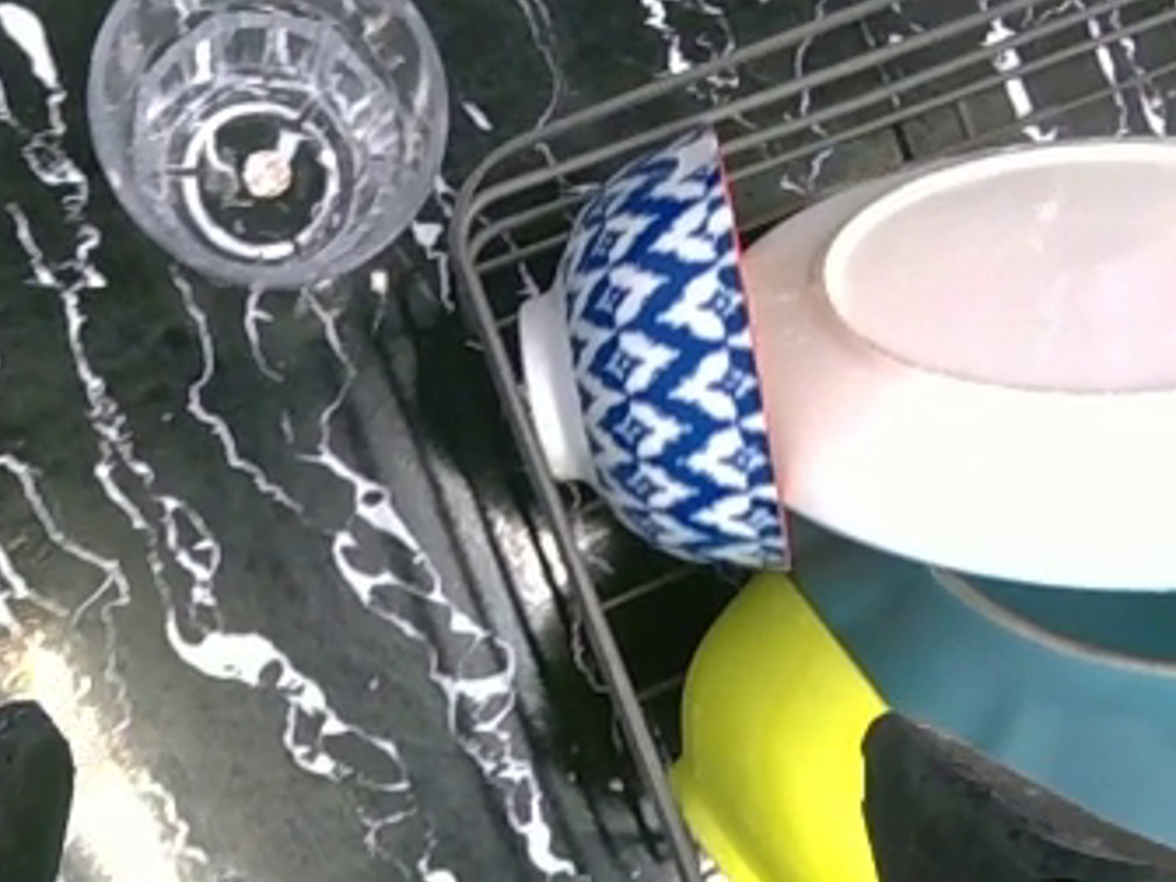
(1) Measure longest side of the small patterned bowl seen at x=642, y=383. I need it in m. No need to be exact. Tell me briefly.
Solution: Roughly 0.09 meters.
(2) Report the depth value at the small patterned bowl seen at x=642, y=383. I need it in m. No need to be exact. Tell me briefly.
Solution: About 0.31 meters.
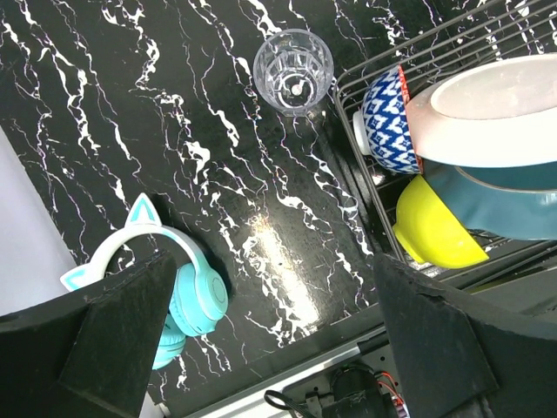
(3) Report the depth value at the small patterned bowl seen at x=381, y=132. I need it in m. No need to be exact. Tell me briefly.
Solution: About 0.32 meters.
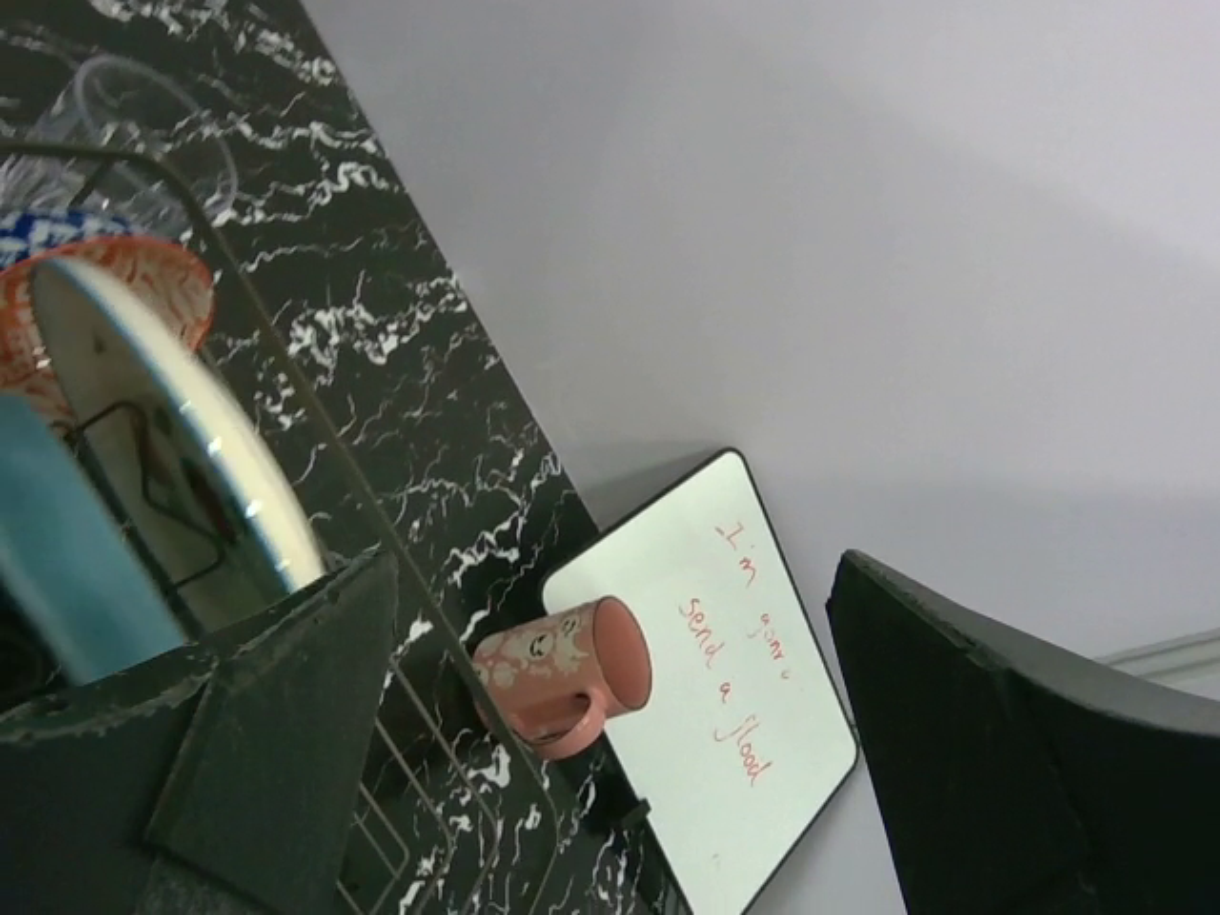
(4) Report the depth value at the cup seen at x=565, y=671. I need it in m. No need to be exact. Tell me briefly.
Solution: About 0.52 meters.
